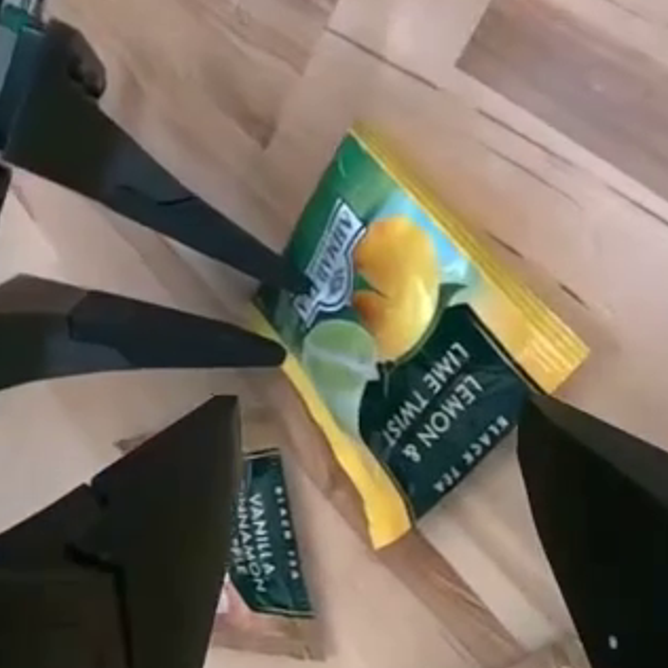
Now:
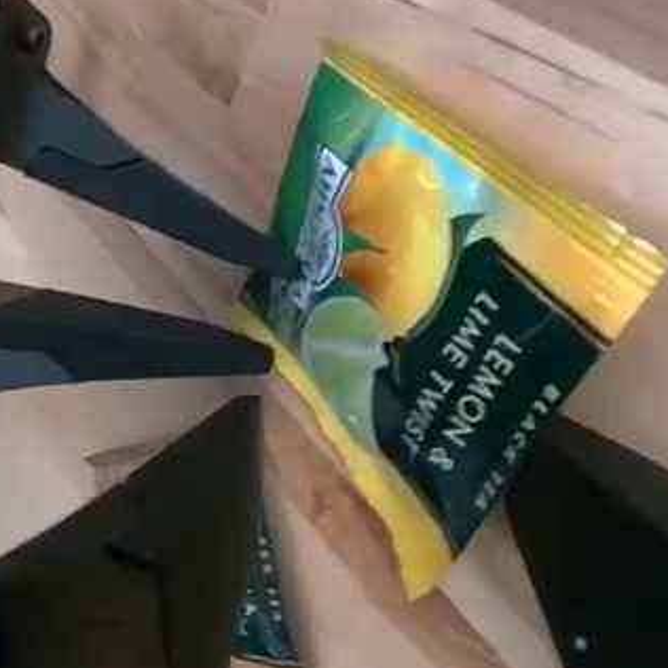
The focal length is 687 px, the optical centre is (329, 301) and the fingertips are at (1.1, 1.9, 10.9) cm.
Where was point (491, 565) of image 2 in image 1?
[473, 530]
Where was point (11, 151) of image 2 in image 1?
[97, 188]
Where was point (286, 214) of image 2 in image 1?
[300, 242]
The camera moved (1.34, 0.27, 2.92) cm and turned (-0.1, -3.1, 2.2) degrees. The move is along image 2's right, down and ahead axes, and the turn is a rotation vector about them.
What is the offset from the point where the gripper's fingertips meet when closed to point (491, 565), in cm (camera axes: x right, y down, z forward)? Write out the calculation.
In image 1: (473, 530)
Lens distortion: small
With the camera's turn undone = (473, 530) rotated by (0.1, 3.1, -2.2) degrees = (521, 525)
Disparity in y = 525 - 565 = -40 px
Pixels from centre = 525 - 301 = 224 px
Depth = (focal length · move down - pixels from centre · move ahead) / disparity = (687 · 0.27 - 224 · 2.92) / (-40) = (185.49 - 654.08) / (-40) = -468.59 / (-40) = 11.7 cm
Right of the camera = (x - centre x) · depth / focal length = (491 - 329) · 11.7 / 687 = 2.8 cm
Down from the camera = (y - centre y) · depth / focal length = (565 - 301) · 11.7 / 687 = 4.5 cm
From the fingertips = (right, down, depth) - fingertips = (2.8, 4.5, 11.7) - (1.1, 1.9, 10.9) = (1.7, 2.6, 0.8) cm
Would closing now pinch that exact spot? no
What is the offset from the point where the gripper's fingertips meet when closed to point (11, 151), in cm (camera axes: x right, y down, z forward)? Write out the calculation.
In image 1: (97, 188)
Lens distortion: small
With the camera's turn undone = (97, 188) rotated by (0.1, 3.1, -2.2) degrees = (134, 197)
Disparity in x = 134 - 11 = 123 px
Pixels from centre = 134 - 329 = -195 px
Depth = (focal length · move right - pixels from centre · move ahead) / disparity = (687 · 1.34 - (-195) · 2.92) / 123 = (920.58 - (-569.4)) / 123 = 1489.98 / 123 = 12.1 cm
Right of the camera = (x - centre x) · depth / focal length = (11 - 329) · 12.1 / 687 = -5.6 cm
Down from the camera = (y - centre y) · depth / focal length = (151 - 301) · 12.1 / 687 = -2.6 cm
From the fingertips = (right, down, depth) - fingertips = (-5.6, -2.6, 12.1) - (1.1, 1.9, 10.9) = (-6.7, -4.5, 1.2) cm
Would closing now pinch that exact spot? no
